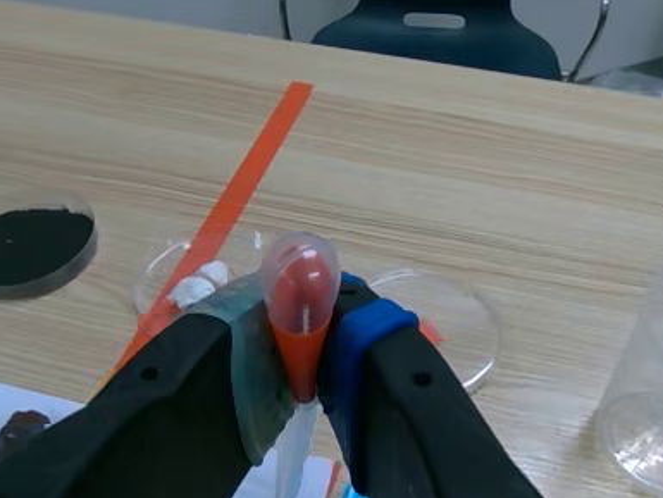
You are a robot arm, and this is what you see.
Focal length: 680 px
I'd like the distance from the camera to the spot at (486, 469). Round it. Tell me briefly.
=> Around 3 inches.
For this image, is the camera closer to the spot at (395, 21) or not, when compared with the spot at (515, 152)? True or false?
=> false
Which object has the greater depth, the spot at (443, 328) or the spot at (520, 135)? Tell me briefly.
=> The spot at (520, 135) is the more distant one.
Find the depth of the spot at (576, 304). Round it. Tell me briefly.
=> Maybe 16 inches.
Could you estimate how far the spot at (104, 205) is from the camera? Round it. Tell me briefly.
=> Around 18 inches.
How far is the spot at (104, 205) away from the spot at (443, 328)? Round it. Tell me briefly.
=> Estimated: 10 inches.
